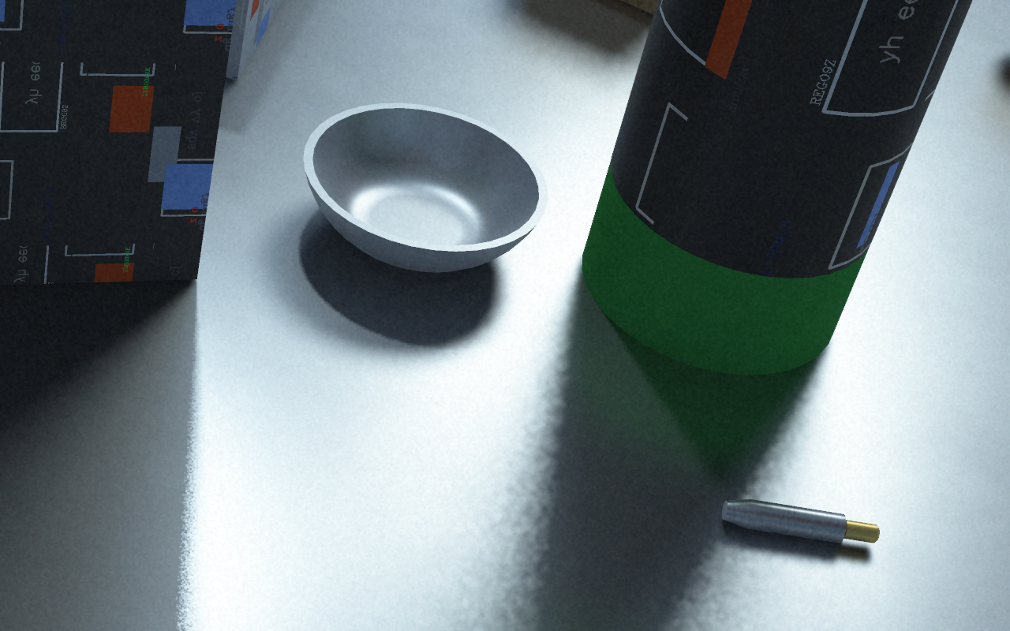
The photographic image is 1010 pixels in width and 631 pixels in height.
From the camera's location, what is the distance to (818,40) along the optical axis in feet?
1.741

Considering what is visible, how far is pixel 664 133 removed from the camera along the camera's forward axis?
0.572 meters

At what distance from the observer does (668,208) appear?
0.581 metres

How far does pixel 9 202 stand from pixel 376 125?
139 mm

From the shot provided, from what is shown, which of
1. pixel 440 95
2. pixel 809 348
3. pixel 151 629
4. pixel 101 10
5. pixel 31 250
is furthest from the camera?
pixel 440 95

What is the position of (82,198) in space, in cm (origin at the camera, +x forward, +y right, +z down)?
(55.3, -12.2, -3.4)

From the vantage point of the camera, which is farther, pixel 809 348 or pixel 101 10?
pixel 809 348

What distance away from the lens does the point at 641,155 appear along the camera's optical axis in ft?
1.918

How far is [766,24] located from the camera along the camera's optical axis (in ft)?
1.748

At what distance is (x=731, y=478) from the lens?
568mm

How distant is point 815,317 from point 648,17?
21.4cm

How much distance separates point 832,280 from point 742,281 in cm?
3.1

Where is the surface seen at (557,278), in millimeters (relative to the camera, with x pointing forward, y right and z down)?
(627, 17, -12)

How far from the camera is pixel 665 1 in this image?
567mm

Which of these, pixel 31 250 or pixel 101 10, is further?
pixel 31 250

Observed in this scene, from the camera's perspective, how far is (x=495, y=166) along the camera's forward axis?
64.0 cm

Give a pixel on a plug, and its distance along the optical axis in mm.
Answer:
[797,521], 549 mm

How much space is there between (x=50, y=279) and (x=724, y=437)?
20.9 centimetres
